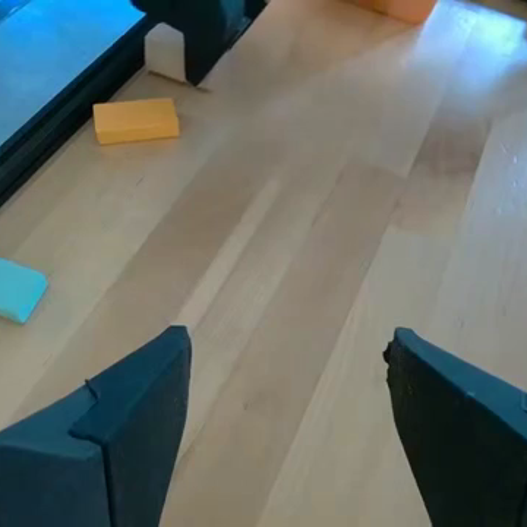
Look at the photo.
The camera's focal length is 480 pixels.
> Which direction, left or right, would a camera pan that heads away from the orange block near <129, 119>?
right
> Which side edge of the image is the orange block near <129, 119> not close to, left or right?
right
